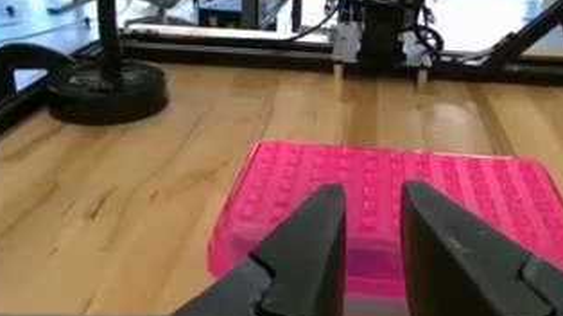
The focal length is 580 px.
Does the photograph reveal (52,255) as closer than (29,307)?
No

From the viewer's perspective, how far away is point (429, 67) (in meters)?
0.723

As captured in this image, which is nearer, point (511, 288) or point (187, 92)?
point (511, 288)

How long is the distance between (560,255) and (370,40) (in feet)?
1.570

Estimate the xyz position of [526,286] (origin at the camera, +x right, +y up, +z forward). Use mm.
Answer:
(28, -15, 66)

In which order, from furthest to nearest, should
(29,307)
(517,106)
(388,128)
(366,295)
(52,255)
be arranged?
1. (517,106)
2. (388,128)
3. (52,255)
4. (29,307)
5. (366,295)

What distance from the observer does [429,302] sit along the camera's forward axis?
0.282 feet

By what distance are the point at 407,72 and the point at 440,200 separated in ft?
2.191

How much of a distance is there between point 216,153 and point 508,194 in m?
0.279

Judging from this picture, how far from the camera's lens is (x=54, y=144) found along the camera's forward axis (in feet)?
1.820

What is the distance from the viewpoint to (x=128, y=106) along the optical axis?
599mm

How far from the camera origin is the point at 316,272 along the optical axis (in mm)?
71

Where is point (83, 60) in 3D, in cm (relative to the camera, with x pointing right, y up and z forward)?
(-22.9, 11.5, 68.5)

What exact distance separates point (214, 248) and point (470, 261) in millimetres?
269

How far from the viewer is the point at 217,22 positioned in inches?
105.18

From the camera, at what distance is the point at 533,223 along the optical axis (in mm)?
319

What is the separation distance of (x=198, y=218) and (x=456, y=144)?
0.267 meters

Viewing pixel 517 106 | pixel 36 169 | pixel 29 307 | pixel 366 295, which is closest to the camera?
pixel 366 295

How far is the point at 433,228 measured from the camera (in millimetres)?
83

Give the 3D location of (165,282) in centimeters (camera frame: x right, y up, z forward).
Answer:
(-7.1, -7.7, 37.6)

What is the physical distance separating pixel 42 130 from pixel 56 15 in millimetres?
3884

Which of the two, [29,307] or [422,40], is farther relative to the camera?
[422,40]

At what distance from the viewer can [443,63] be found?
735mm
